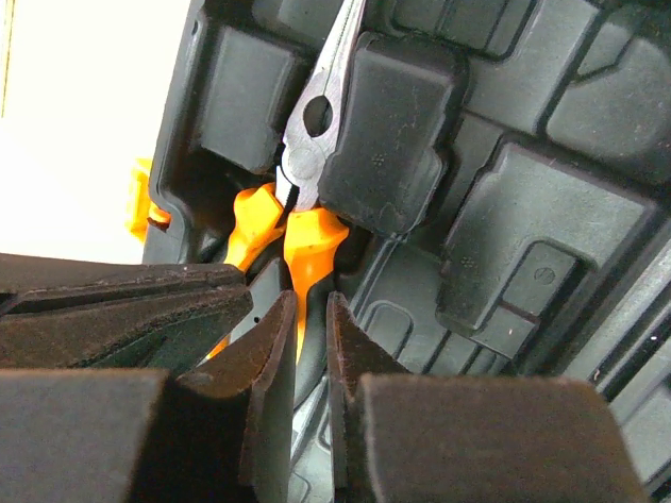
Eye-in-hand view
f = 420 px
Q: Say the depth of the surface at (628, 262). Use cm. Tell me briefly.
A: In camera coordinates, the surface at (628, 262) has a depth of 10.0 centimetres.
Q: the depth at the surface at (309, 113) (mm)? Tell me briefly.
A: From the lens, the surface at (309, 113) is about 128 millimetres away.
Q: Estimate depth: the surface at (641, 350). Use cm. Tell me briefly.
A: Relative to the camera, the surface at (641, 350) sits at a depth of 10.4 centimetres.
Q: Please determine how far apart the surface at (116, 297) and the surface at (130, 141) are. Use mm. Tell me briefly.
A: The straight-line distance between the surface at (116, 297) and the surface at (130, 141) is 112 millimetres.
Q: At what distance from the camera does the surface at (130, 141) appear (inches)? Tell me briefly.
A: The range from the camera to the surface at (130, 141) is 7.2 inches.
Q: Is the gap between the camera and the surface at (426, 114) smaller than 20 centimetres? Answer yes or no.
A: yes
